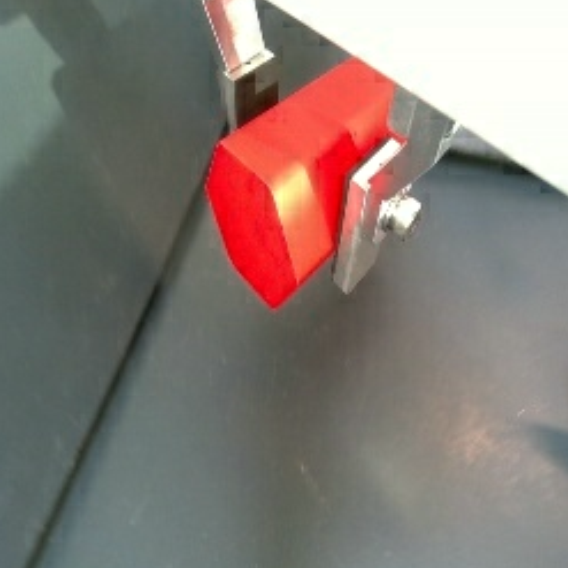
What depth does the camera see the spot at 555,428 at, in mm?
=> 160 millimetres
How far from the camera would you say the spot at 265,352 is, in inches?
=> 6.9 inches
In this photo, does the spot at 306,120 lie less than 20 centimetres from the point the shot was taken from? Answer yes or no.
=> yes
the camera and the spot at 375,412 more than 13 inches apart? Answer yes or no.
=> no
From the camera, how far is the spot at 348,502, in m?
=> 0.143 metres
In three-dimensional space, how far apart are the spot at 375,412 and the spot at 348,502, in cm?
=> 3.3 centimetres
